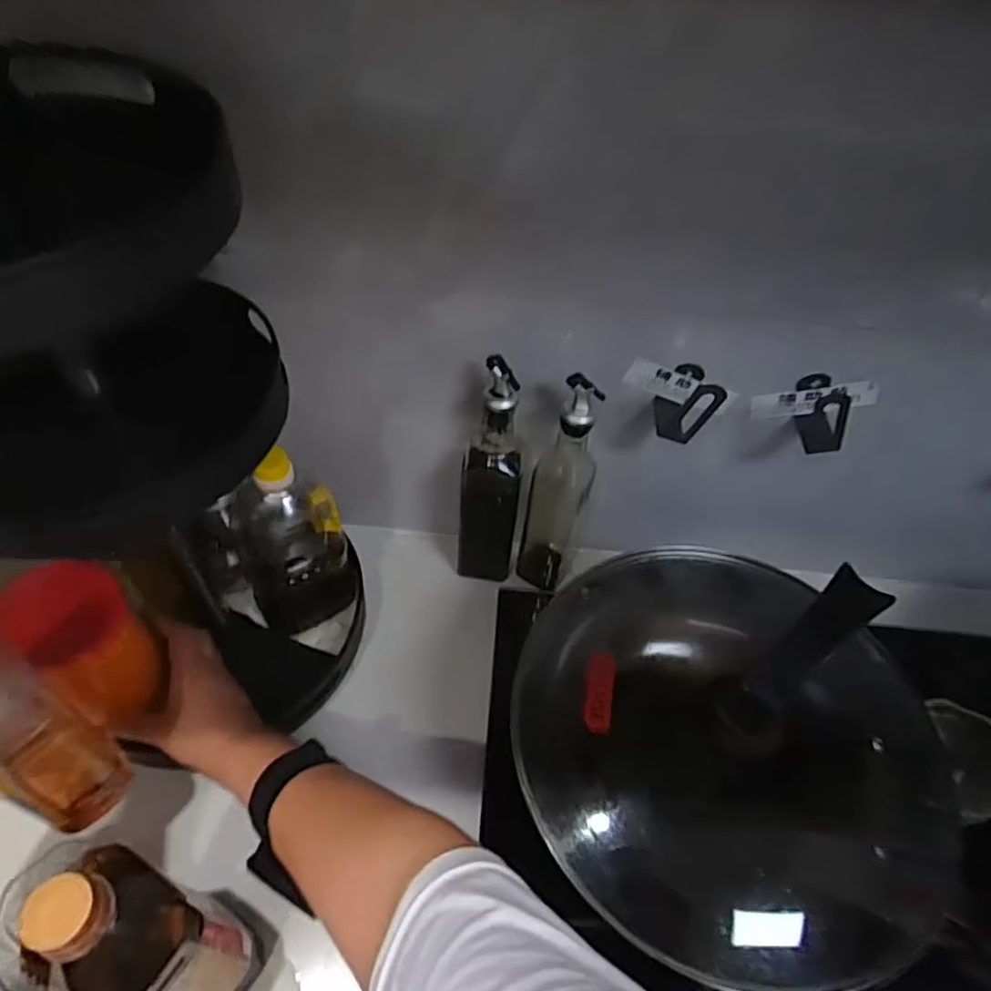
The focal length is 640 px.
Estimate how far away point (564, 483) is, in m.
0.63
